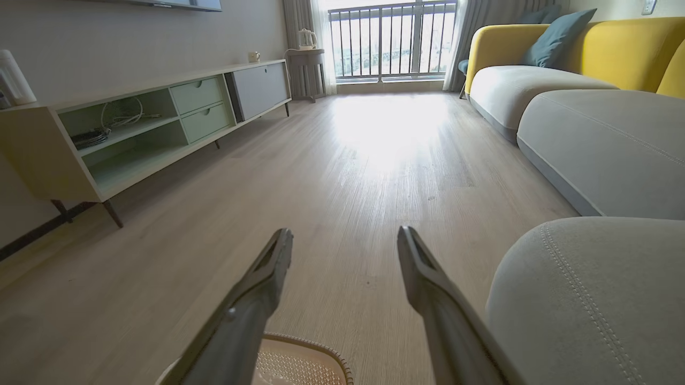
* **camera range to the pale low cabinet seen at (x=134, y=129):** 46.5 inches.
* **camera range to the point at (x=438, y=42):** 134.1 inches.
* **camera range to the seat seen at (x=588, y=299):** 11.5 inches.
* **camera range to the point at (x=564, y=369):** 11.1 inches.
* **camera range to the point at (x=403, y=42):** 136.5 inches.
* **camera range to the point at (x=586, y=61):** 66.8 inches.
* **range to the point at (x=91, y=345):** 25.6 inches.
